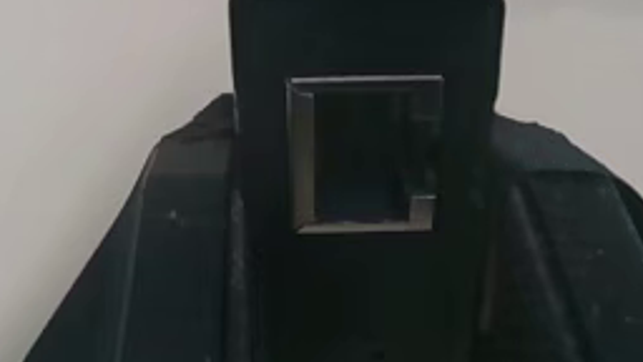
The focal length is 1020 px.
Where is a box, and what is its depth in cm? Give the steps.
Position in the image: (355, 51)
Opposite edges: (237, 165), (486, 165)
Apparent size = 486 − 237 = 249 px
Physical size ≈ 1.8 cm
Depth = focal length × physical size ÷ apparent size = 1020 × 1.8 ÷ 249 = 7.4 cm
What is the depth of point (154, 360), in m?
0.063
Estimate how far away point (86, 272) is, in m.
0.072
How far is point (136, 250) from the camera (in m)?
0.072
